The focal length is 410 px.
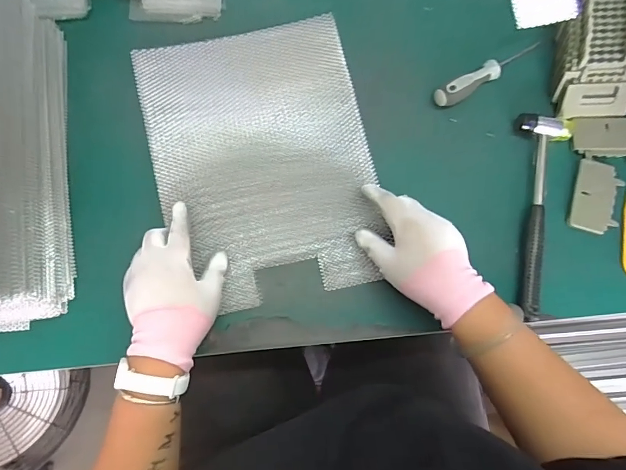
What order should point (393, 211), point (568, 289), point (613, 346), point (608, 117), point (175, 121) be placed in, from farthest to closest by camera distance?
point (613, 346), point (568, 289), point (608, 117), point (175, 121), point (393, 211)

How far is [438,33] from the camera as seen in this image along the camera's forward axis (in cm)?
54.0

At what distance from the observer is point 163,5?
501mm

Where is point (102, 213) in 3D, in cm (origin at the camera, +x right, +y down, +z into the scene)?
(-29.0, -3.0, 55.7)

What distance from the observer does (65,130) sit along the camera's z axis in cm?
47.9

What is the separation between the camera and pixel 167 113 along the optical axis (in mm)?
481

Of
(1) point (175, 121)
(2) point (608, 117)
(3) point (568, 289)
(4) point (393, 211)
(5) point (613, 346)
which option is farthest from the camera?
(5) point (613, 346)

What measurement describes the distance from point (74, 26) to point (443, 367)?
628 millimetres

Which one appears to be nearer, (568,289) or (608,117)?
(608,117)

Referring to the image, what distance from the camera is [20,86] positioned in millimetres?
417

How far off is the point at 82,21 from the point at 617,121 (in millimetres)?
659

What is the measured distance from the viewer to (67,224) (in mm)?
454

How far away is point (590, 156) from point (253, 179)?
407 mm

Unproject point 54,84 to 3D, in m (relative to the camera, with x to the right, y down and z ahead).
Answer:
(-0.303, -0.175, 0.476)

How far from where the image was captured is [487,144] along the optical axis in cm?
51.4

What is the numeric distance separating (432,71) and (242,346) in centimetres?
40.6

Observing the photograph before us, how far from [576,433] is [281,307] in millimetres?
294

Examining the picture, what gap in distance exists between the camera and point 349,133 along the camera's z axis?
50.2 centimetres

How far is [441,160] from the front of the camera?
0.53 meters

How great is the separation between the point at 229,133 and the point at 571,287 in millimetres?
616

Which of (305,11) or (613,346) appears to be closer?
(305,11)

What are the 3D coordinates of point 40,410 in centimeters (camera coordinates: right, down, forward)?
(-62.4, 40.0, 89.7)

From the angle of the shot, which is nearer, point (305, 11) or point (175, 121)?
point (175, 121)
